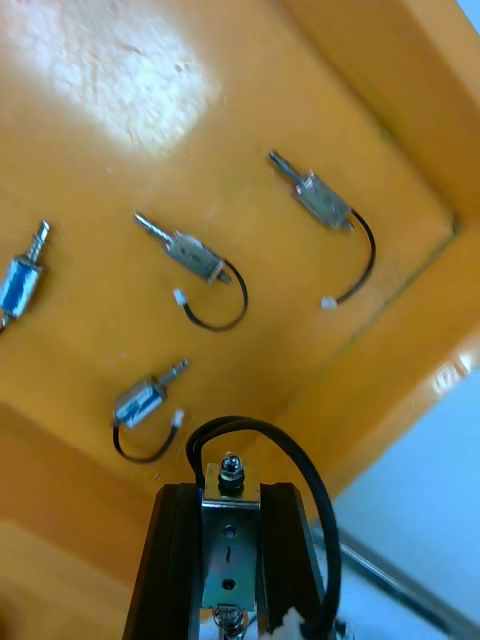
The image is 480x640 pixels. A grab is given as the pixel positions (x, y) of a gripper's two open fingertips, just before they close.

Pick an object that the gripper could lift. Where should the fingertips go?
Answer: [[282, 215], [323, 160]]

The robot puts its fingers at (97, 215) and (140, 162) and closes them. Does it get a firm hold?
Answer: No

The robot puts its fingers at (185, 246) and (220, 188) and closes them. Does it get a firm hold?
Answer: No

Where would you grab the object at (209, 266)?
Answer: [[160, 271], [195, 215]]

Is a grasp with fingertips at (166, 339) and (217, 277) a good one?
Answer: No

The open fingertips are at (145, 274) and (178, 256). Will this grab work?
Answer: No

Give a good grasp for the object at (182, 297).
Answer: [[169, 318], [208, 294]]

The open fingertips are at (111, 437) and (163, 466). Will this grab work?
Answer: No

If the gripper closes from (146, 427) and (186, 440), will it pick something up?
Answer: Yes

